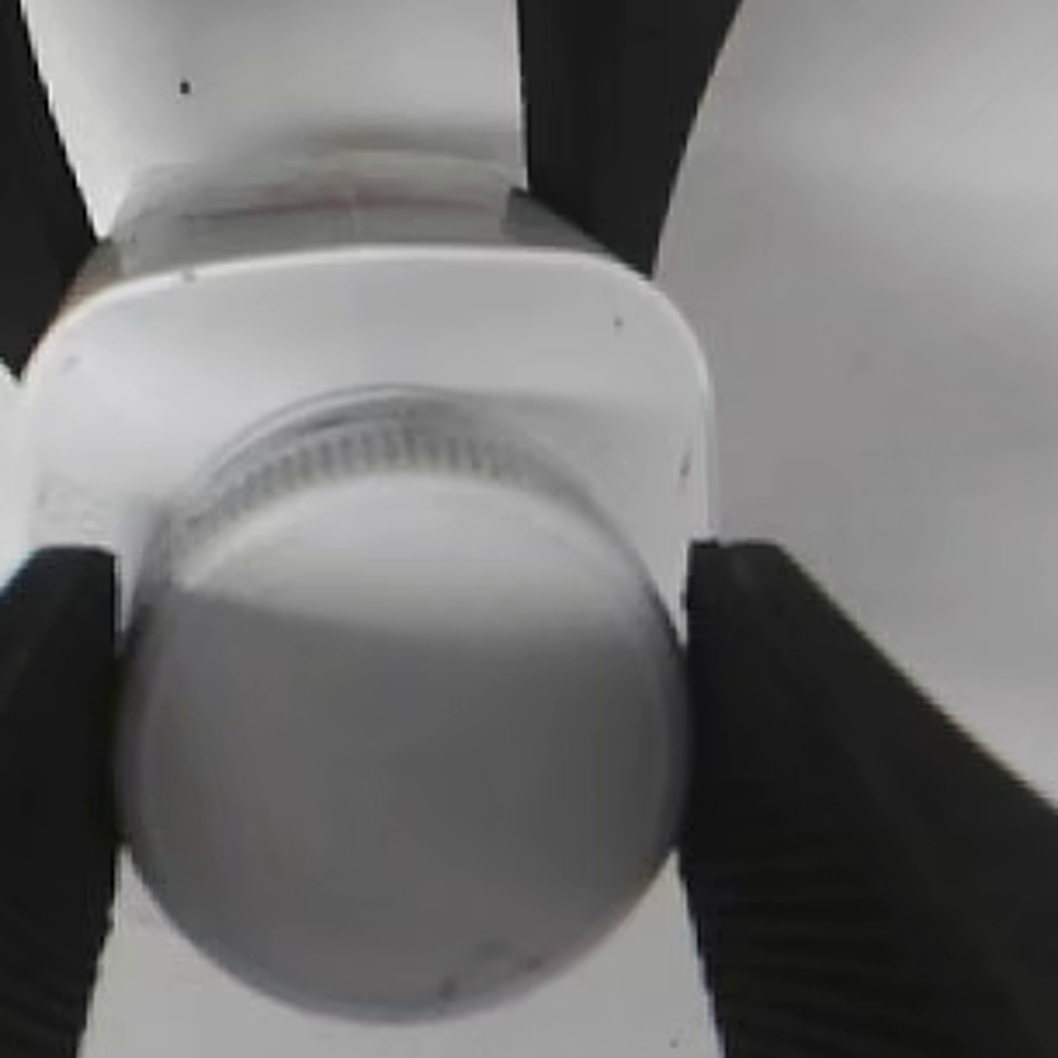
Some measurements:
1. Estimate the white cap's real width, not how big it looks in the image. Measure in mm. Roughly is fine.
36
